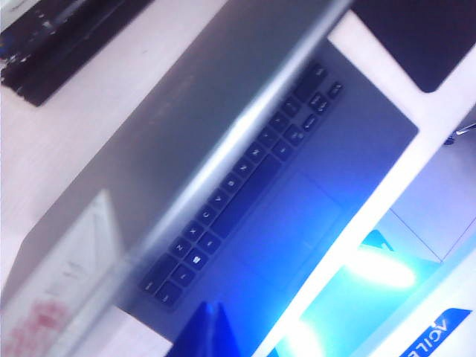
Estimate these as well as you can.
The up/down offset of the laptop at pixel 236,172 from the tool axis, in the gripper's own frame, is 2.7 inches down.
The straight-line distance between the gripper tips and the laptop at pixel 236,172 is 9.0 inches.
